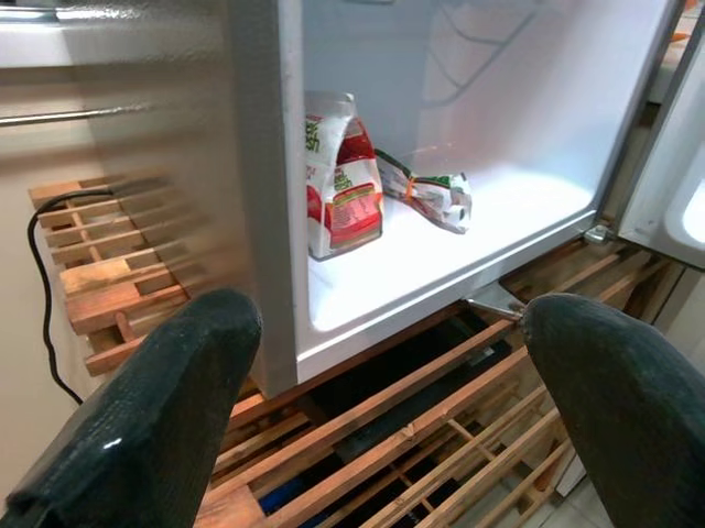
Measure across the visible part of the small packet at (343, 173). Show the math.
True size ≈ 11.8 cm
Endpoints: (341, 94), (345, 250)
Size in the image = √((345 − 341)² + (250 − 94)²) = 156 px
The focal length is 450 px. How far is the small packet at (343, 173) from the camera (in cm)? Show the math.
Depth = focal length × true size ÷ size in the image = 450 × 11.8 ÷ 156 = 34.0 cm
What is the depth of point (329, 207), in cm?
33.3
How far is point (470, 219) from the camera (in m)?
0.43
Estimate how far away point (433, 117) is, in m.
0.54
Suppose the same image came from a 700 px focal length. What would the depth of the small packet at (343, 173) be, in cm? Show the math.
Depth = focal length × true size ÷ size in the image = 700 × 11.8 ÷ 156 = 52.9 cm
